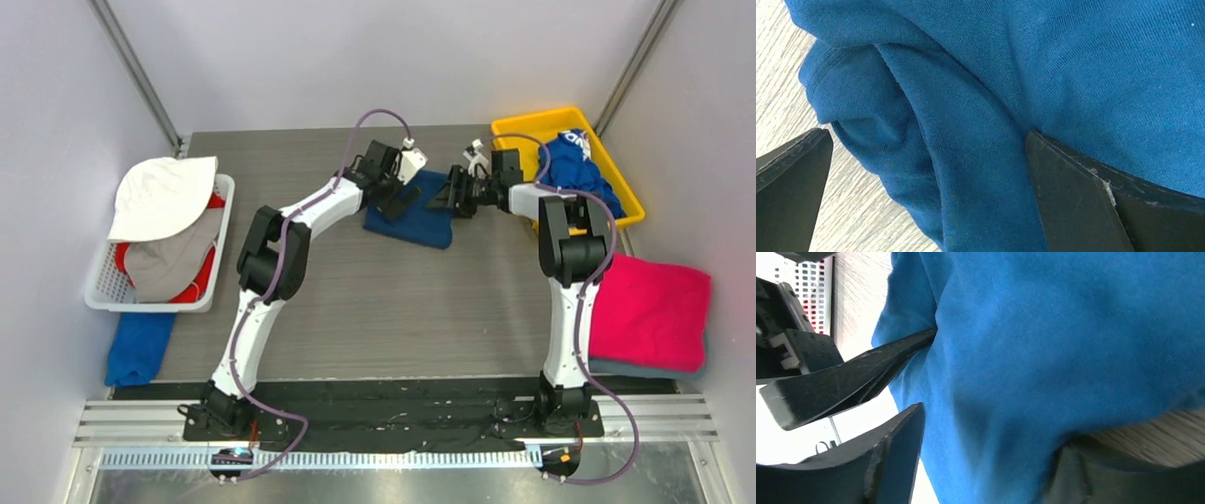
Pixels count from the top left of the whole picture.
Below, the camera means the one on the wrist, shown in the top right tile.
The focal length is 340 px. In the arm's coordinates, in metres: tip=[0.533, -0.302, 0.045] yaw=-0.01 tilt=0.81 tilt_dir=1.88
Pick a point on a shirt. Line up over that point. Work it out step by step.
Shirt: pixel (1047, 16)
Where the gripper would land: (928, 137)
Error right in the picture: about 0.048 m
Error up in the picture: about 0.049 m
Picture right, in the arm's axes = (cos(yaw), sin(yaw)) = (cos(-0.01), sin(-0.01)) = (1.000, -0.010)
Picture up, in the arm's axes = (-sin(yaw), cos(yaw)) = (0.010, 1.000)
Move = error right * picture right + error up * picture up = 0.048 * (1.000, -0.010) + 0.049 * (0.010, 1.000) = (0.048, 0.049) m
Goal = tip + move = (0.533, -0.302) + (0.048, 0.049) = (0.581, -0.253) m
Distance to move = sqrt(0.048^2 + 0.049^2) = 0.069 m
Lined up before moving (within 0.02 m)? 0.069 >= 0.02, so no
